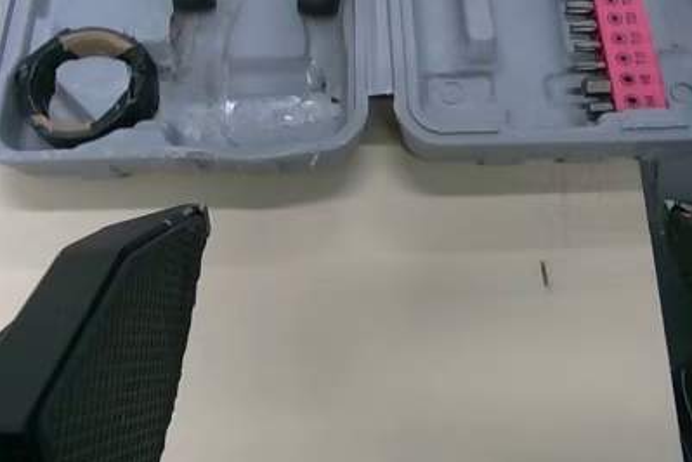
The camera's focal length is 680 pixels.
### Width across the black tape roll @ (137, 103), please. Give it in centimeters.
4 cm

